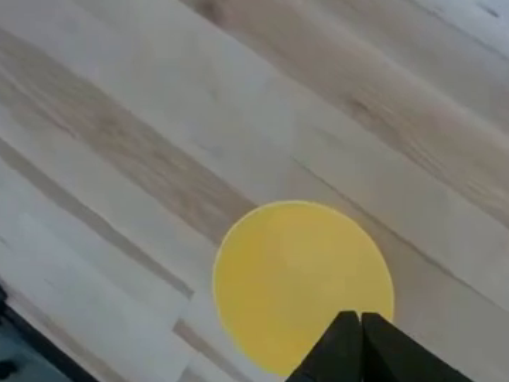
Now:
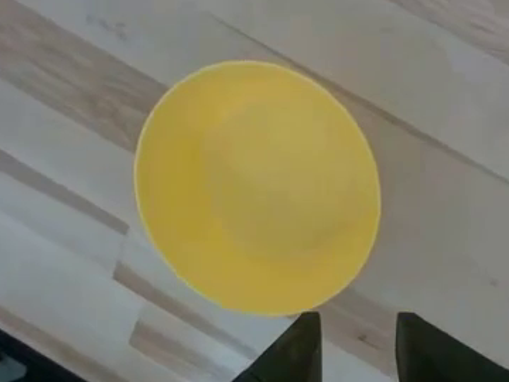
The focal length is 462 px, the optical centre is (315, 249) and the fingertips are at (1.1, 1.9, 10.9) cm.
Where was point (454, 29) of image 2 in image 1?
[459, 189]
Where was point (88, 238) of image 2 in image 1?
[159, 296]
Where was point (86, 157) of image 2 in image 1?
[170, 235]
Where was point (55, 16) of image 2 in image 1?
[167, 134]
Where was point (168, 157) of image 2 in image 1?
[241, 254]
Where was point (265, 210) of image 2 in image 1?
[306, 299]
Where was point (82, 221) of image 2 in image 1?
[157, 282]
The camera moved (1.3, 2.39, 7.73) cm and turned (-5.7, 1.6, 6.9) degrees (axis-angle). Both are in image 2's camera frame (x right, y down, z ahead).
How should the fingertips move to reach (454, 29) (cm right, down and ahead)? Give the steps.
In image 1: (459, 189)
Lens distortion: small
Without the rotation = (459, 189) rotated by (5.7, -1.6, -6.9) degrees = (437, 126)
Disparity in y = 126 - 29 = 97 px
Pixels from centre = 126 - 249 = -123 px
Depth = (focal length * move down - pixels from centre * move ahead) / disparity = (462 * 2.39 - (-123) * 7.73) / 97 = (1104.18 - (-950.79)) / 97 = 2054.97 / 97 = 21.2 cm
Right of the camera = (x - centre x) * depth / focal length = (454 - 315) * 21.2 / 462 = 6.4 cm
Down from the camera = (y - centre y) * depth / focal length = (29 - 249) * 21.2 / 462 = -10.1 cm
From the fingertips = (right, down, depth) - fingertips = (6.4, -10.1, 21.2) - (1.1, 1.9, 10.9) = (5.3, -12.0, 10.3) cm
Would the fingertips close on that exact spot? no
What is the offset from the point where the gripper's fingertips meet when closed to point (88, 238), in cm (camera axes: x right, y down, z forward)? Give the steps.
In image 1: (159, 296)
Lens distortion: small
Without the rotation = (159, 296) rotated by (5.7, -1.6, -6.9) degrees = (150, 269)
Disparity in x = 150 - 88 = 62 px
Pixels from centre = 150 - 315 = -165 px
Depth = (focal length * move right - pixels from centre * move ahead) / disparity = (462 * 1.3 - (-165) * 7.73) / 62 = (600.6 - (-1275.45)) / 62 = 1876.05 / 62 = 30.3 cm
Right of the camera = (x - centre x) * depth / focal length = (88 - 315) * 30.3 / 462 = -14.9 cm
Down from the camera = (y - centre y) * depth / focal length = (238 - 249) * 30.3 / 462 = -0.7 cm
From the fingertips = (right, down, depth) - fingertips = (-14.9, -0.7, 30.3) - (1.1, 1.9, 10.9) = (-16.0, -2.6, 19.4) cm
Would the fingertips close on that exact spot? no
